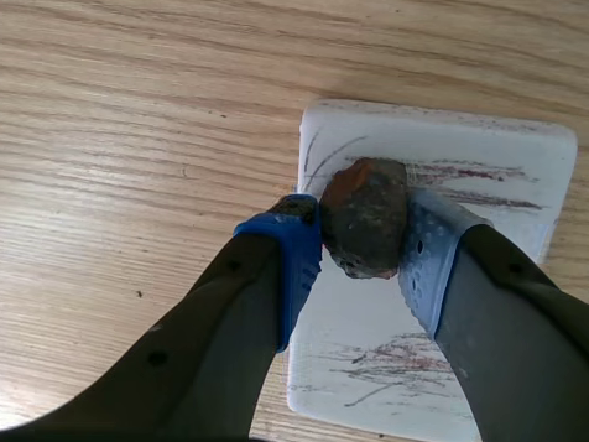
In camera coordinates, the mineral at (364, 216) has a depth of 5 in.
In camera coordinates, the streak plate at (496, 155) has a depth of 4 in.
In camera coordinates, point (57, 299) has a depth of 7 in.
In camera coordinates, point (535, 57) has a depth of 4 in.
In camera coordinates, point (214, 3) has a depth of 5 in.
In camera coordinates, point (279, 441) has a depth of 7 in.
